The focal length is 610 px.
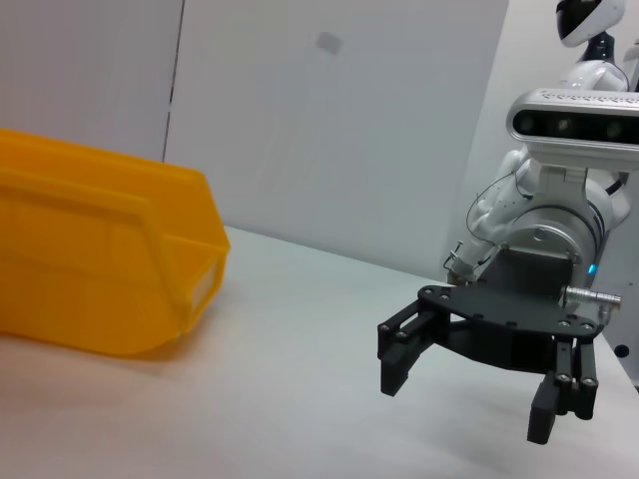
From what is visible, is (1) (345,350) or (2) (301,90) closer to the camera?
(1) (345,350)

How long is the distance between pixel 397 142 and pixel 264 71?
0.197 m

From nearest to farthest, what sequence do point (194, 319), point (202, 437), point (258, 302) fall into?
point (202, 437) → point (194, 319) → point (258, 302)

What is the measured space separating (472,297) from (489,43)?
482mm

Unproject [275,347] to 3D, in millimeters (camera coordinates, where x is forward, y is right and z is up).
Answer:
(496, -31, -87)

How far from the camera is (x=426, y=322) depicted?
13.71 inches

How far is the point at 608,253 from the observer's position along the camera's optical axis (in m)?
1.903

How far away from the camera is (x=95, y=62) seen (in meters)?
0.810

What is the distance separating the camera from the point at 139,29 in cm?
78.6

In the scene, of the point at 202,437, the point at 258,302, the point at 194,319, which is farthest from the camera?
the point at 258,302

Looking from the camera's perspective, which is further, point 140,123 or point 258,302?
point 140,123

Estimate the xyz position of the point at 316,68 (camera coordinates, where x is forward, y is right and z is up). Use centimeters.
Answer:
(78.1, 0.4, 22.3)

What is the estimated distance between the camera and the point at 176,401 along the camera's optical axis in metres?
0.392

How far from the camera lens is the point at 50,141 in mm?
516

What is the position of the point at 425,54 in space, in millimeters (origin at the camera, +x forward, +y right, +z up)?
(752, 139, 231)

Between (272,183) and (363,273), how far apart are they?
186 mm

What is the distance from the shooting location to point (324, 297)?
0.636 meters

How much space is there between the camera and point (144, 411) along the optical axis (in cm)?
37.5

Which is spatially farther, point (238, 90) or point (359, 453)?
point (238, 90)

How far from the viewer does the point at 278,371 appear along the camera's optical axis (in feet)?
1.500

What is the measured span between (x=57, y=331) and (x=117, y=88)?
0.480 meters

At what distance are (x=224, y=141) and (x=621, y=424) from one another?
0.573 m
